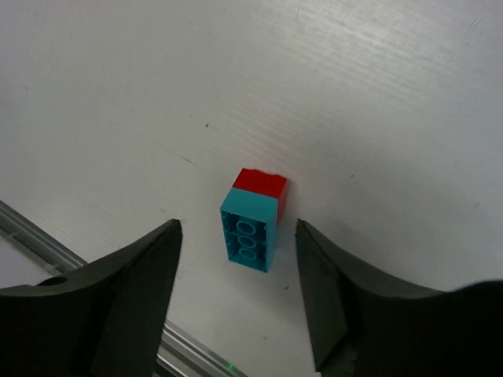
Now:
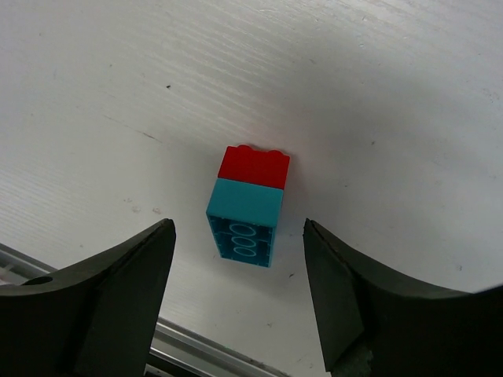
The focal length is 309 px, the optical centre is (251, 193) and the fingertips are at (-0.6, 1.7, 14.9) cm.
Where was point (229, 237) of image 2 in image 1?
[236, 238]
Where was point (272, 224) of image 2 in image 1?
[267, 220]
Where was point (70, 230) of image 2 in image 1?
[113, 233]
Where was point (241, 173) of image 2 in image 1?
[250, 186]
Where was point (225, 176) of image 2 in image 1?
[237, 186]
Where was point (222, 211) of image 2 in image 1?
[231, 208]
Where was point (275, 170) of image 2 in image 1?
[275, 186]
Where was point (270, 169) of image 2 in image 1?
[272, 185]
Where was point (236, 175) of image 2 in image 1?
[245, 186]
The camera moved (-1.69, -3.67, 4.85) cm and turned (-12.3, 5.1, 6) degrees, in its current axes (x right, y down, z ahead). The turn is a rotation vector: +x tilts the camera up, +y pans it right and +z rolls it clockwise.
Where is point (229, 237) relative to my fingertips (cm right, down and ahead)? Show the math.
Same point in image 1: (236, 238)
Lens distortion: small
Corrected for the turn = (236, 238) rotated by (12.3, -5.1, -6) degrees = (210, 174)
Disparity in y = 174 - 237 = -63 px
Pixels from centre = 174 - 193 = -19 px
Depth = (focal length × move down - pixels from centre × move ahead) / disparity = (309 × (-3.67) - (-19) × 4.85) / (-63) = (-1134.03 - (-92.15)) / (-63) = -1041.88 / (-63) = 16.5 cm
Right of the camera = (x - centre x) × depth / focal length = (229 - 251) × 16.5 / 309 = -1.2 cm
Down from the camera = (y - centre y) × depth / focal length = (237 - 193) × 16.5 / 309 = 2.3 cm
Offset = (right, down, depth) - fingertips = (-1.2, 2.3, 16.5) - (-0.6, 1.7, 14.9) = (-0.6, 0.6, 1.6) cm
Between the fingers? maybe
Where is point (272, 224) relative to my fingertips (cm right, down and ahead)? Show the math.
Same point in image 1: (267, 220)
Lens distortion: small
Corrected for the turn = (267, 220) rotated by (12.3, -5.1, -6) degrees = (239, 153)
Disparity in y = 153 - 224 = -71 px
Pixels from centre = 153 - 193 = -40 px
Depth = (focal length × move down - pixels from centre × move ahead) / disparity = (309 × (-3.67) - (-40) × 4.85) / (-71) = (-1134.03 - (-194)) / (-71) = -940.03 / (-71) = 13.2 cm
Right of the camera = (x - centre x) × depth / focal length = (272 - 251) × 13.2 / 309 = 0.9 cm
Down from the camera = (y - centre y) × depth / focal length = (224 - 193) × 13.2 / 309 = 1.3 cm
Offset = (right, down, depth) - fingertips = (0.9, 1.3, 13.2) - (-0.6, 1.7, 14.9) = (1.5, -0.4, -1.7) cm
Between the fingers? maybe
